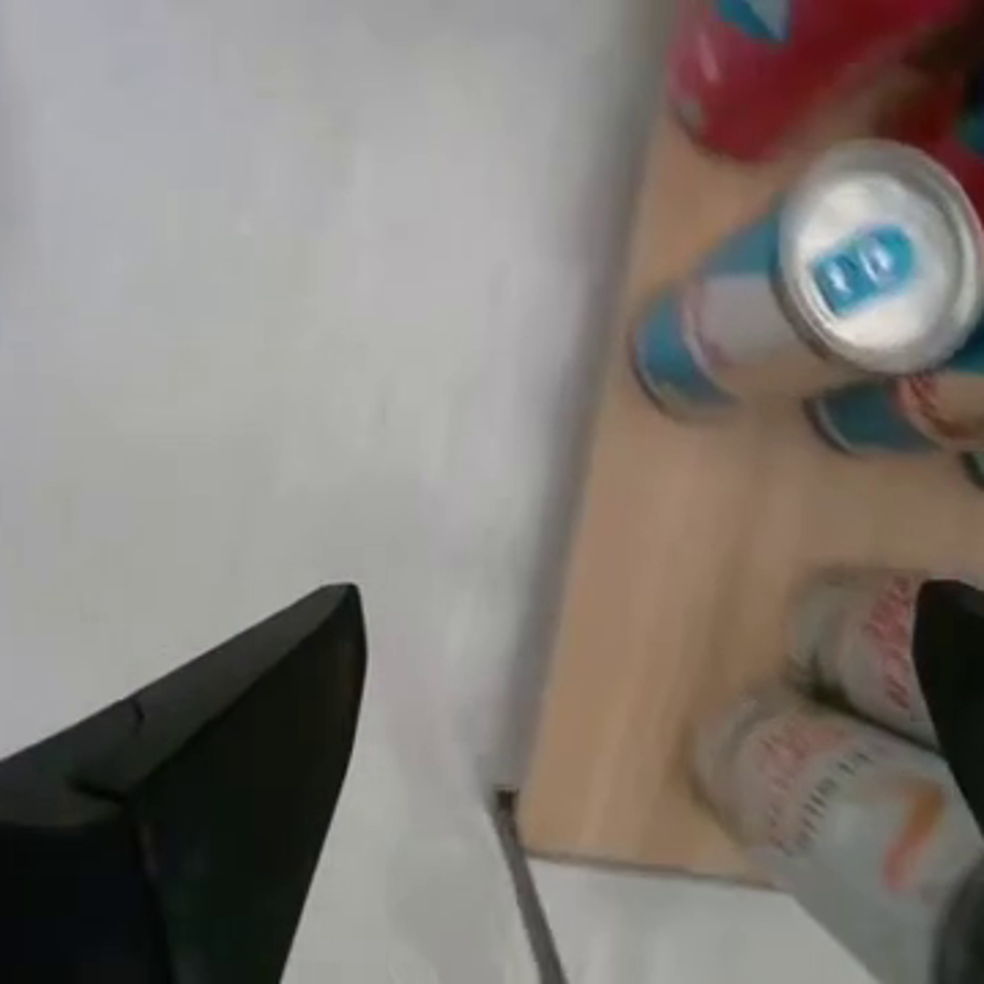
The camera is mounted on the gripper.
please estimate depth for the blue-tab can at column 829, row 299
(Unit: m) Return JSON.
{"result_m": 0.20}
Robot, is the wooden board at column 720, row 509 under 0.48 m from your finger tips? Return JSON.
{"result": true}
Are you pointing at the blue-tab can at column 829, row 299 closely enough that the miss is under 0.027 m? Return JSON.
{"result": false}
